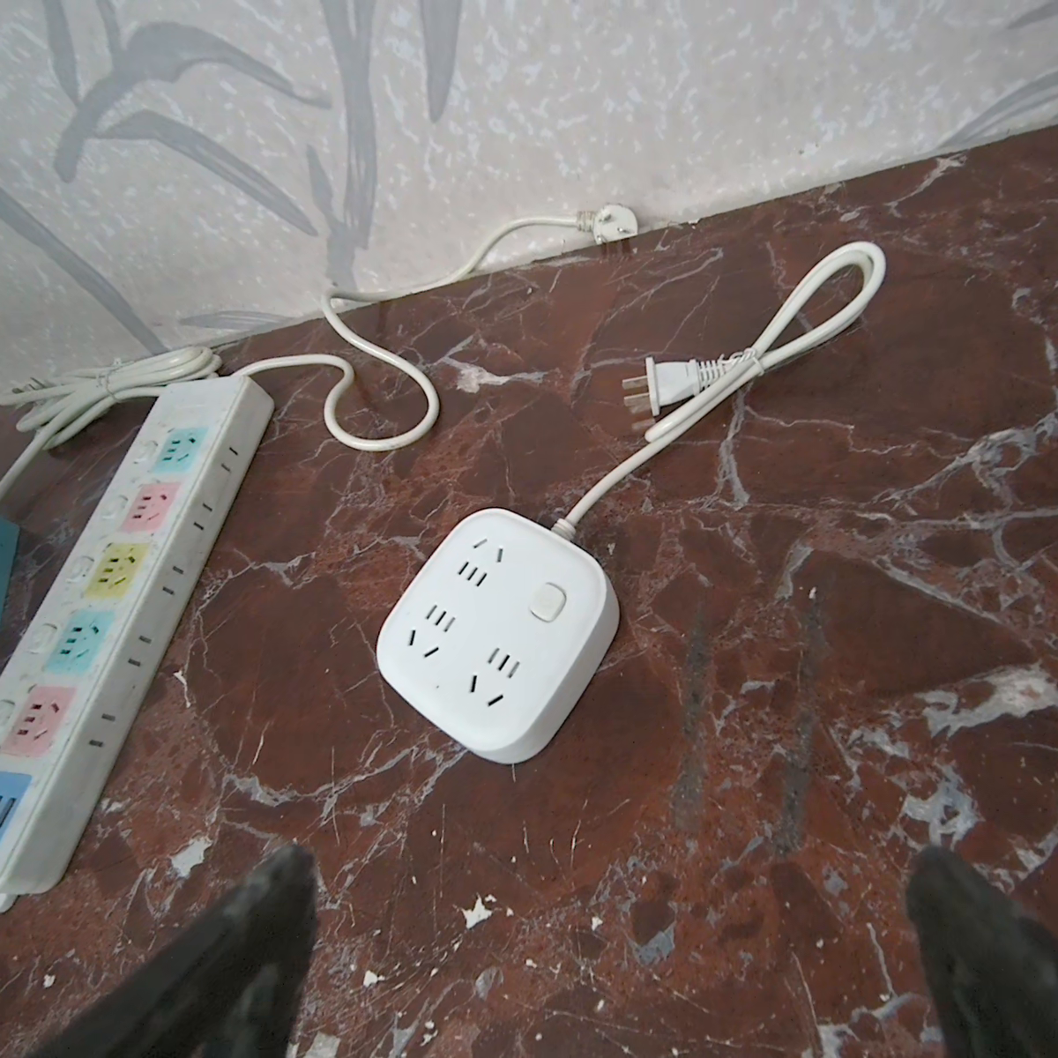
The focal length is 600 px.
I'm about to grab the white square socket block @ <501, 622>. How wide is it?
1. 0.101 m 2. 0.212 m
1
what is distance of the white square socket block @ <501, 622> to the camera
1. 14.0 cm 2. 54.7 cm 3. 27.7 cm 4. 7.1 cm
3
